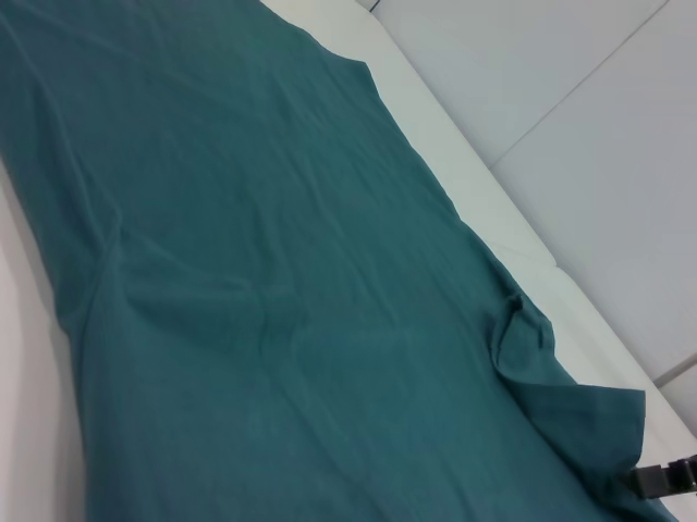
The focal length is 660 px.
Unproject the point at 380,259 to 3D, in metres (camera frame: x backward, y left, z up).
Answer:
(-0.480, -0.028, 0.004)

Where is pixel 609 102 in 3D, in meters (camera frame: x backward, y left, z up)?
(-0.872, -0.349, 0.212)

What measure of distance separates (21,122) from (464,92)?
810 mm

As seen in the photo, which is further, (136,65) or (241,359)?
(136,65)

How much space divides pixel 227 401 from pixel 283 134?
0.936 ft

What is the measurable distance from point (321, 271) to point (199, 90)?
15.9 centimetres

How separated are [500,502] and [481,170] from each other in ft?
2.036

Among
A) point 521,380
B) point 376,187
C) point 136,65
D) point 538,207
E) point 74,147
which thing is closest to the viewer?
point 74,147

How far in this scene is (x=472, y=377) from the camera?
455 millimetres

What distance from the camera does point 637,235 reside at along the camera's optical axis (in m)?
0.833

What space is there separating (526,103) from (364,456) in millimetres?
751

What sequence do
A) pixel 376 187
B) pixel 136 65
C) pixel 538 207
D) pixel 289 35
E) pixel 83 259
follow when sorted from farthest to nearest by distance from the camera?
pixel 538 207 > pixel 289 35 > pixel 376 187 > pixel 136 65 > pixel 83 259

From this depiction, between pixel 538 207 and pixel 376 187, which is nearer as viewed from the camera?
pixel 376 187

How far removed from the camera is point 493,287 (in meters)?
0.607

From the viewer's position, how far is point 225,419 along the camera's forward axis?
26.5 cm

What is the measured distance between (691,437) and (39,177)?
737 mm

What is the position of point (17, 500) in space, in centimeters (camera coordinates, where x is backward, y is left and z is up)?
(-19.5, 9.4, -6.9)

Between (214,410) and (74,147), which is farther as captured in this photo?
(74,147)

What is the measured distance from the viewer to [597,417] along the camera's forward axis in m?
0.455

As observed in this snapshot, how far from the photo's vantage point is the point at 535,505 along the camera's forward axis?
1.305 ft

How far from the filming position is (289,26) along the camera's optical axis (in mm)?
696

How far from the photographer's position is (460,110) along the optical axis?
39.80 inches

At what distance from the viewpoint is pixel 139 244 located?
0.974 ft
